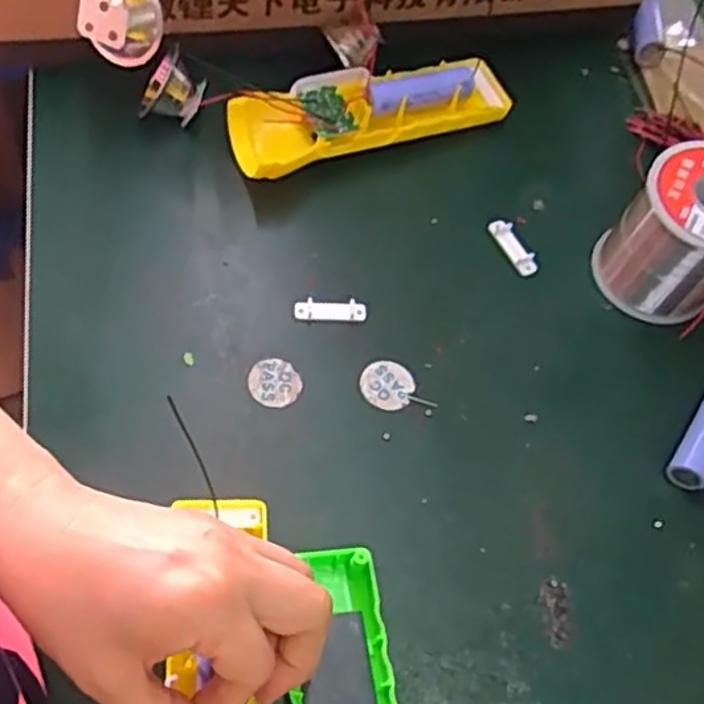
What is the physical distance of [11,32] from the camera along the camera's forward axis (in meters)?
0.450

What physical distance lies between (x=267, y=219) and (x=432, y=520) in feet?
0.637

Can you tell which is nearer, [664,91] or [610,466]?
[610,466]

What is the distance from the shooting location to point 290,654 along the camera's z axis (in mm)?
273

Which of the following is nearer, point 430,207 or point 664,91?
point 430,207

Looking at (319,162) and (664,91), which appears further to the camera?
(664,91)

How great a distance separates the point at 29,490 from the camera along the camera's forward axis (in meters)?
0.254

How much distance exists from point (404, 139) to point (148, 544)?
305 millimetres

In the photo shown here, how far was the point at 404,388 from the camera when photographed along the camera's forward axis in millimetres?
404

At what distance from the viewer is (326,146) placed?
1.496 feet

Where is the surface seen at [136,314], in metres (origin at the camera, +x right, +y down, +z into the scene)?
(-0.113, -0.019, 0.408)

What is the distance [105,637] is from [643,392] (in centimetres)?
30.0

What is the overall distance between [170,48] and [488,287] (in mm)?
230

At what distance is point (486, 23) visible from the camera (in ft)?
1.725

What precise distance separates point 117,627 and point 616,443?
0.267 m

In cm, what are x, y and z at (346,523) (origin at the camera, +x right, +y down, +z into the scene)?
(-0.3, 8.1, 36.5)

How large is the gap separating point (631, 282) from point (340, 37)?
0.214 metres

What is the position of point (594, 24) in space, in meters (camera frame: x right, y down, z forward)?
(0.151, -0.205, 0.549)

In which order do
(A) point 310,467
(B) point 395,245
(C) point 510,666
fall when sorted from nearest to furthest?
1. (C) point 510,666
2. (A) point 310,467
3. (B) point 395,245

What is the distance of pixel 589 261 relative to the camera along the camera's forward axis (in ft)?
1.520

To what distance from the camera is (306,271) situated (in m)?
0.432

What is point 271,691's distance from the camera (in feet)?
0.904

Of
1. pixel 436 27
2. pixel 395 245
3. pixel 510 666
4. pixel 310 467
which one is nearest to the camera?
pixel 510 666
